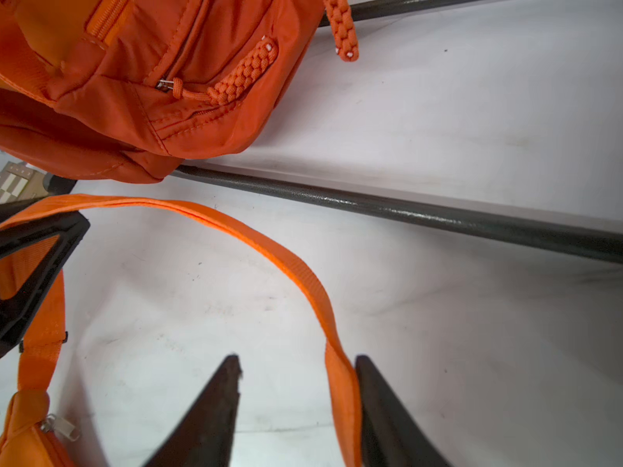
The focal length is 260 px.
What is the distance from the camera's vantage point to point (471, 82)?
0.636 ft

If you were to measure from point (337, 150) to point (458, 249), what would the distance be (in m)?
0.111

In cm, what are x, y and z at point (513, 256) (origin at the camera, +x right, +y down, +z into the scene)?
(10.9, 1.1, 15.0)

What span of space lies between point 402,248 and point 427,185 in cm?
4.5

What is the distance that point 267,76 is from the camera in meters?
0.169

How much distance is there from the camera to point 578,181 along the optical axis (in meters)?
0.152

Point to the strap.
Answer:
(293,266)

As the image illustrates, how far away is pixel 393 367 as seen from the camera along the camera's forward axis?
0.151 metres

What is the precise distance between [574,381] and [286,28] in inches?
8.91

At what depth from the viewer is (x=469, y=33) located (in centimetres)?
20.8

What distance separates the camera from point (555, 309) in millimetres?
137

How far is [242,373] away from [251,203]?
4.82 inches

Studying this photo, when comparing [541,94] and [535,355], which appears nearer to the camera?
[535,355]

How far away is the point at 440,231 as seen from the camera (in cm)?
16.6

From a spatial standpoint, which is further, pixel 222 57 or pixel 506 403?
pixel 222 57

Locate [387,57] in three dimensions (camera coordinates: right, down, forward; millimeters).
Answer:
(65, -144, 228)

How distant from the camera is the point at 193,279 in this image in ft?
0.715
